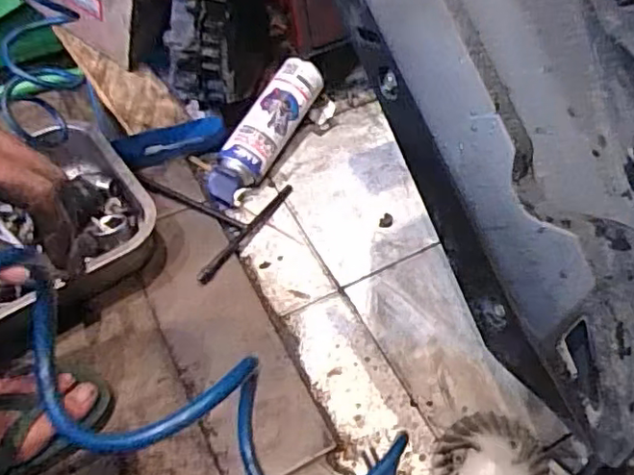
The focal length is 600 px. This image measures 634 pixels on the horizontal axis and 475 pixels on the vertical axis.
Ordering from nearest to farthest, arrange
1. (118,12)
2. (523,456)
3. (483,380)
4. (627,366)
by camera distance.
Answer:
(627,366)
(523,456)
(483,380)
(118,12)

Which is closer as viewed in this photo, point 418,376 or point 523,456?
point 523,456

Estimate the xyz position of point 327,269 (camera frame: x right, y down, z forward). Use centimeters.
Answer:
(1.6, 4.2, 78.4)

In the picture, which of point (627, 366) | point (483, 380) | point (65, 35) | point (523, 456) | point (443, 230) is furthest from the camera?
point (65, 35)

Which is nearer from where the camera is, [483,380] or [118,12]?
[483,380]

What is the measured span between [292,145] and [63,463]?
0.509 m

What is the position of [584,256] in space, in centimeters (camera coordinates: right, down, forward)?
(15.3, 1.0, 32.2)

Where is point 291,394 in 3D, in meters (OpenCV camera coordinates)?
(-0.026, 0.175, 0.670)

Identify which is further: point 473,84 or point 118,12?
point 118,12

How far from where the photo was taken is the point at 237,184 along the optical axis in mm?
850

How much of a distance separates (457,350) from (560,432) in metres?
0.148

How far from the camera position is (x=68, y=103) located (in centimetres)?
99.3

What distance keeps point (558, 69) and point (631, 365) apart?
192 mm

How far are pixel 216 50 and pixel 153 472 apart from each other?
1.637ft

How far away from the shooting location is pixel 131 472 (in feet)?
2.092

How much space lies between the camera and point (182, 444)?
0.649 m

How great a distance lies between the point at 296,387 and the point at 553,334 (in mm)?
394

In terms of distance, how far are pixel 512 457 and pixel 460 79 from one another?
0.422m

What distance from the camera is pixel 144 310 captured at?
0.761 m

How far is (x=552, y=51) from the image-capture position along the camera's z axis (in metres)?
0.362

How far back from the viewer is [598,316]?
1.072 feet

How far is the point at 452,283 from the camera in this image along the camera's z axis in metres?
0.731

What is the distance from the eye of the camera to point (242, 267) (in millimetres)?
800
